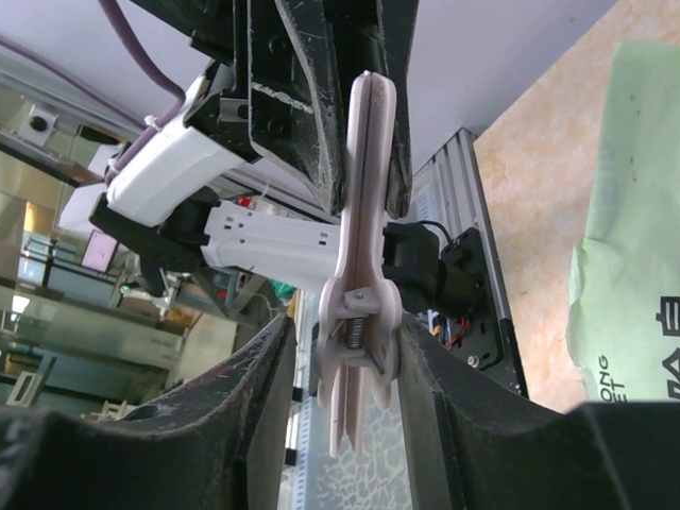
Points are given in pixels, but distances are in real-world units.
What is the distance between the spot at pixel (x=275, y=332) and the spot at pixel (x=336, y=241), measured point to point? Say it as you would aloud. -> thirty-eight centimetres
Tell me the distance between the spot at pixel (x=259, y=69) and the clip at (x=361, y=213). Say it as you would aloud. -> eight centimetres
What's the z-distance of the clip at (x=361, y=213) from the camera? Say it as you would aloud. -> thirteen centimetres
What margin of depth does the spot at pixel (x=503, y=107) have over the spot at pixel (x=259, y=69)? Say it as you would aloud. -> fifty-five centimetres
Depth difference? the spot at pixel (x=513, y=182) vs. the spot at pixel (x=336, y=241). Say it as you would aloud. -> nine centimetres
